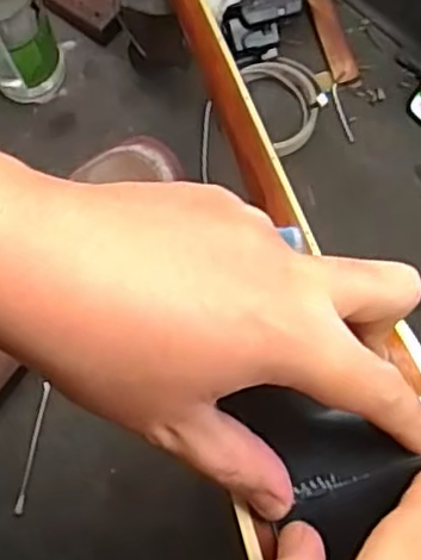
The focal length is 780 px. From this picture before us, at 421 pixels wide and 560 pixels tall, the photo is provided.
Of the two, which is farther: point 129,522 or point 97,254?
point 129,522

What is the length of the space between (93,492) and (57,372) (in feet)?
1.268

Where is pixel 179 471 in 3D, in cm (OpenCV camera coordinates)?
(-2.5, 15.1, 62.5)

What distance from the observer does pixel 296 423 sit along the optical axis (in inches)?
12.96

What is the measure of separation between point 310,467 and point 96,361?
0.115 meters

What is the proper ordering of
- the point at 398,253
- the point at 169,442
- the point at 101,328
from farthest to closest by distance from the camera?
the point at 398,253
the point at 169,442
the point at 101,328

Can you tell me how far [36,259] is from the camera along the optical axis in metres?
0.255

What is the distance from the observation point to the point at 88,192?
11.14 inches

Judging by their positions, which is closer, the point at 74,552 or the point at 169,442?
the point at 169,442

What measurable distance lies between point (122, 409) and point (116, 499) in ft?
1.225

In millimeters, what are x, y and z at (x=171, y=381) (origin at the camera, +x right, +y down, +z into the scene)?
(-13, 34, 266)

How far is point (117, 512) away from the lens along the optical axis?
618 millimetres

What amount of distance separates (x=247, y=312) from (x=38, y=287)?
6.9 centimetres

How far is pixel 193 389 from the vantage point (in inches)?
10.63

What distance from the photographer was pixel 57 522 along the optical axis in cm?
61.5

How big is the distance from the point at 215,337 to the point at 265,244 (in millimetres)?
44

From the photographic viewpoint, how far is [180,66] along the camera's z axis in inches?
28.10

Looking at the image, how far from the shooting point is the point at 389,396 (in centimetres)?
28.5

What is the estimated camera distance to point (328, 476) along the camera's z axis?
0.326 metres

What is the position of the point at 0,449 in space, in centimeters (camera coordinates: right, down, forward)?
(-16.8, 13.6, 63.2)

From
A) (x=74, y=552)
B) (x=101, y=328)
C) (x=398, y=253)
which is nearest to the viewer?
(x=101, y=328)

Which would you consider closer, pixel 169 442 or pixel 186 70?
pixel 169 442
